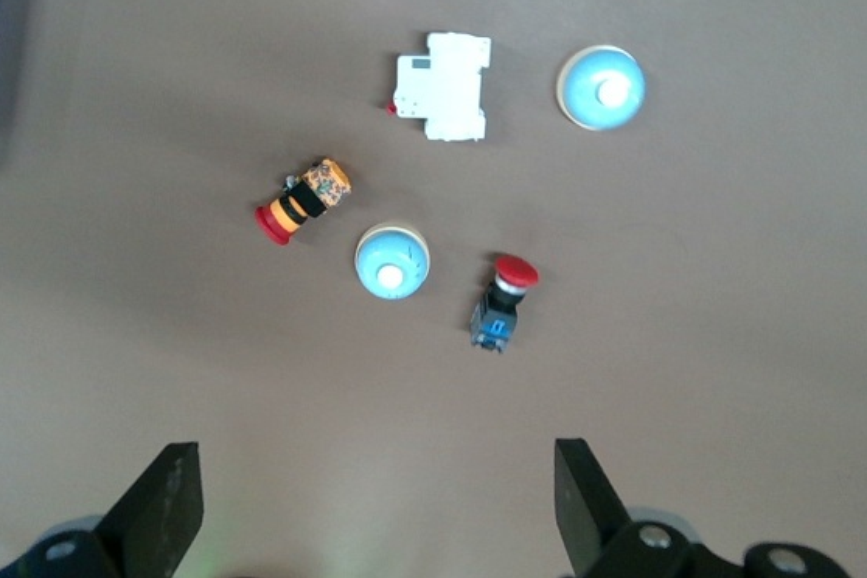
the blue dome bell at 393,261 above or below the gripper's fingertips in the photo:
above
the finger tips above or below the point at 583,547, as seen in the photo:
above
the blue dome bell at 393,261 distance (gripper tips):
0.322 m
